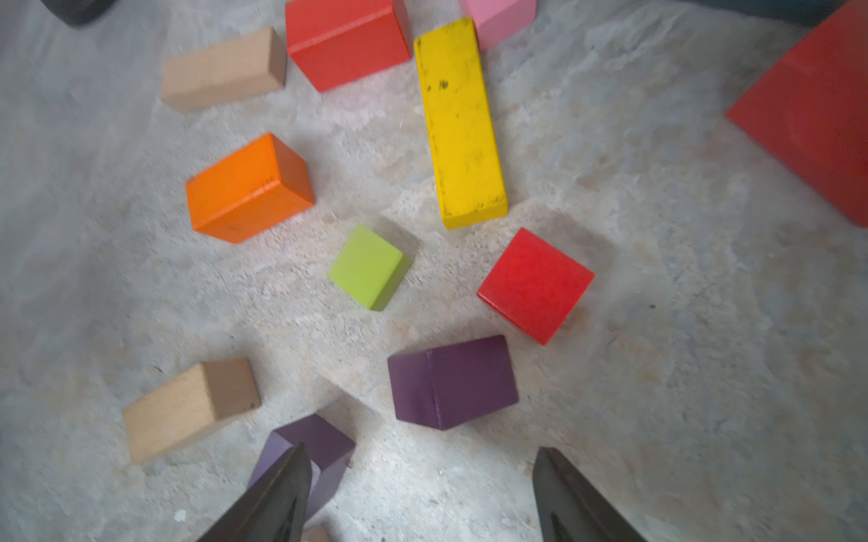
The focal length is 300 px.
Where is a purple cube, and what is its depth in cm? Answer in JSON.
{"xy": [453, 382], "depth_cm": 12.4}
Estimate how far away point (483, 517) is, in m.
0.134
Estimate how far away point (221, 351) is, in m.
0.185
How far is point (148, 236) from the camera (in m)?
0.214
